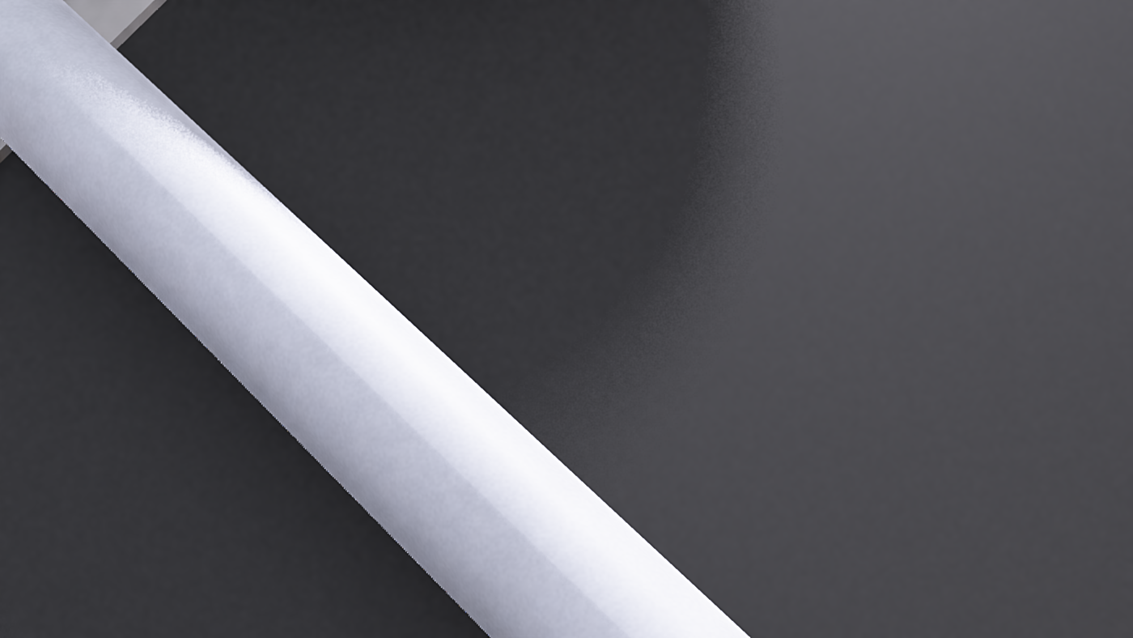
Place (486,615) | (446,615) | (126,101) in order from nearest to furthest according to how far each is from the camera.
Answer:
(486,615) → (446,615) → (126,101)

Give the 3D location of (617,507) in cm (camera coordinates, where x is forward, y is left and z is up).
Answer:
(28.2, -0.8, -2.9)

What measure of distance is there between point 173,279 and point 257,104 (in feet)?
0.206

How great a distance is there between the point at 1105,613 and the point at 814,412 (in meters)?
0.054

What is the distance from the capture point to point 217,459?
28.8cm

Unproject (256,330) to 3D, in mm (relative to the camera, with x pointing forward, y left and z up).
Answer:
(272, 46, -2)

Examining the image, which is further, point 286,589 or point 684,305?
point 684,305

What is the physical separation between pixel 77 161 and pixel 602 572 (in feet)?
0.378

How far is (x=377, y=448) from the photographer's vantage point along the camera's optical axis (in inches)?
10.19

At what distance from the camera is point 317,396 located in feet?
0.870

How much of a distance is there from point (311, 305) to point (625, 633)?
0.071 meters

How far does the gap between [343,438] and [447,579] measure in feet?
0.086

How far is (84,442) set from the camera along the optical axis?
0.951ft

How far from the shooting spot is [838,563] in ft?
0.904

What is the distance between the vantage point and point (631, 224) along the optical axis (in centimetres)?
31.7

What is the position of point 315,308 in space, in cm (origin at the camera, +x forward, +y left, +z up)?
(27.1, 3.8, 0.2)

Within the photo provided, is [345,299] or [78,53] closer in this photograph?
[345,299]

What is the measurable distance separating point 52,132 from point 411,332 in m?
0.074

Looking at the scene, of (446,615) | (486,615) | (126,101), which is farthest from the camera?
(126,101)

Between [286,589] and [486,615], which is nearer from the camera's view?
[486,615]

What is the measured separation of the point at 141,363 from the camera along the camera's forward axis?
0.299m

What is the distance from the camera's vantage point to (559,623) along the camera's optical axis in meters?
0.241

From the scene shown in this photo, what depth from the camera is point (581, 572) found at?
243 mm
